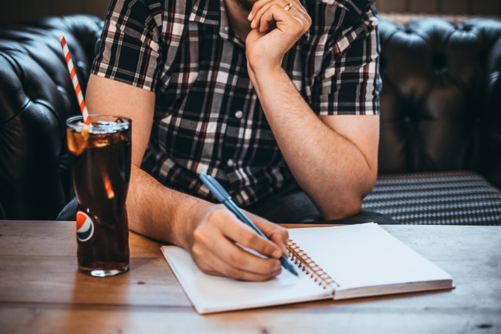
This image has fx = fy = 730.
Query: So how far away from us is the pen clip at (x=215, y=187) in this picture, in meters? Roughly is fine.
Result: 0.74m
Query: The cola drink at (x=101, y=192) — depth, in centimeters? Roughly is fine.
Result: 69cm
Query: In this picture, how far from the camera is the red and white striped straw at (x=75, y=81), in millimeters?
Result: 723mm
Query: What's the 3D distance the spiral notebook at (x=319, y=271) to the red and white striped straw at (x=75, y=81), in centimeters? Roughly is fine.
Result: 30cm
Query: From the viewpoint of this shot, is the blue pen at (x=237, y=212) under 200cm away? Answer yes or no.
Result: yes
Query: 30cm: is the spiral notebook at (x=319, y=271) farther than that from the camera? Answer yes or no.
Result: yes
